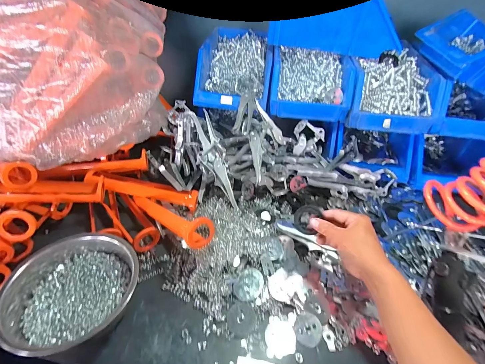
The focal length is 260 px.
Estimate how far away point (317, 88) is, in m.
0.648
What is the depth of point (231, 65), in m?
0.729
